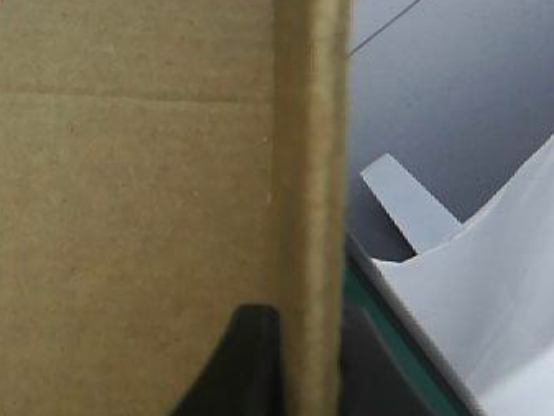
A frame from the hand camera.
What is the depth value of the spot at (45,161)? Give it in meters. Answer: 0.176 meters
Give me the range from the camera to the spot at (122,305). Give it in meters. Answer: 0.180 meters
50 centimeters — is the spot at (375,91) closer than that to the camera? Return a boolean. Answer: False
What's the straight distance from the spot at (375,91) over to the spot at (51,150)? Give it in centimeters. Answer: 77.4 centimeters
